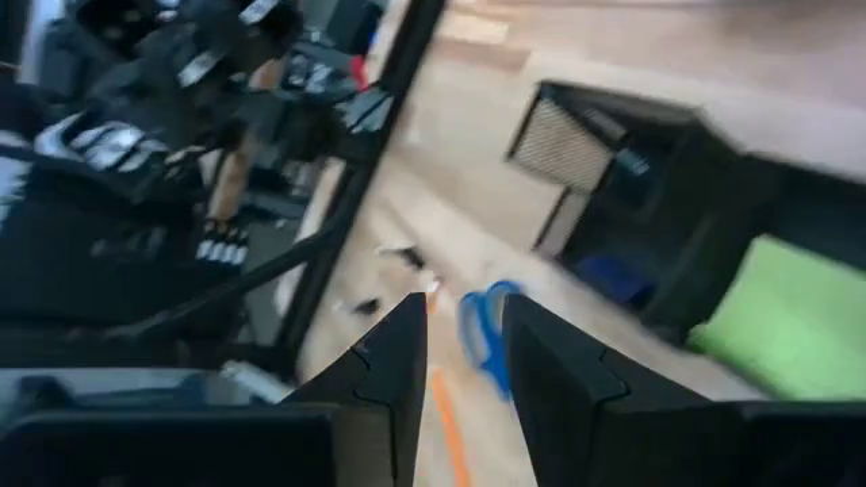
Operator: Suppose you drive the end effector forward by 11 cm. Would you still come up short of the scissors at 482,332? Write 1 for yes and 0 for no.
Robot: 1
Operator: Gripper needs to face the scissors at 482,332. What's the shift across and up/down? Reply in plain English.
Robot: To center the scissors at 482,332 on the tool axis, the gripper moves 3.4 cm to the right and 15.7 cm down.
